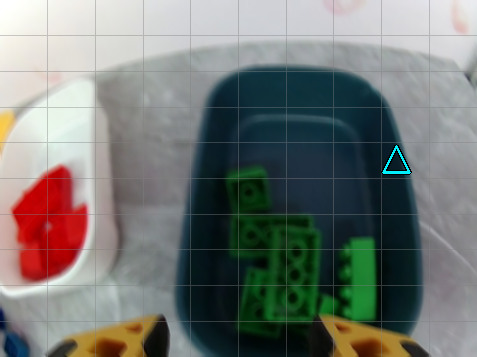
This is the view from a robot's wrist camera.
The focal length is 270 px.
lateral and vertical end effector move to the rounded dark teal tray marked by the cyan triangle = Right: 12.6cm; up: 2.5cm.
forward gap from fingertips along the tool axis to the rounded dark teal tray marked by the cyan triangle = 11.9cm.
